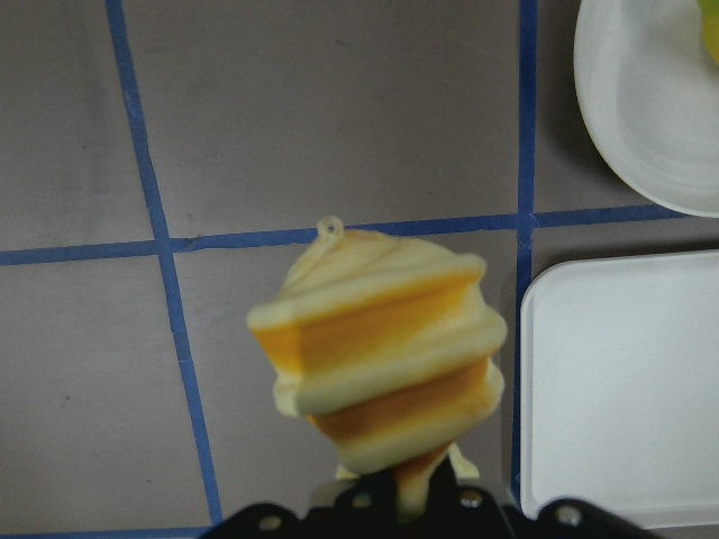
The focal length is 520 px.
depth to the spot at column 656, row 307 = 35.4 centimetres
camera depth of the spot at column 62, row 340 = 37.0 centimetres
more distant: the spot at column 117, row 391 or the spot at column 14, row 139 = The spot at column 117, row 391
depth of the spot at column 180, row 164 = 33.0 centimetres
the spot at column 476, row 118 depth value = 31.9 centimetres
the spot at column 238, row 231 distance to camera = 34.3 centimetres
